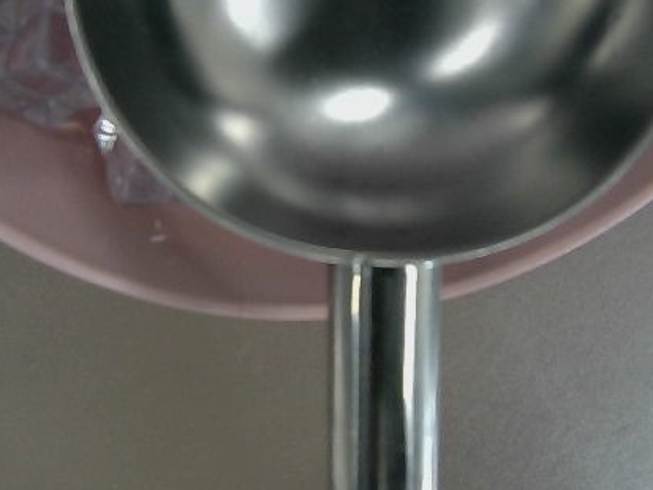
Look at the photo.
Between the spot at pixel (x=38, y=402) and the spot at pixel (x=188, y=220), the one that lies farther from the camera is the spot at pixel (x=38, y=402).
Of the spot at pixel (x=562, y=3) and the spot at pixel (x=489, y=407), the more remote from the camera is the spot at pixel (x=489, y=407).
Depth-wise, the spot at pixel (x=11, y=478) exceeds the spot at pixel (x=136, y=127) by 8 in.
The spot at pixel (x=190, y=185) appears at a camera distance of 5 in.
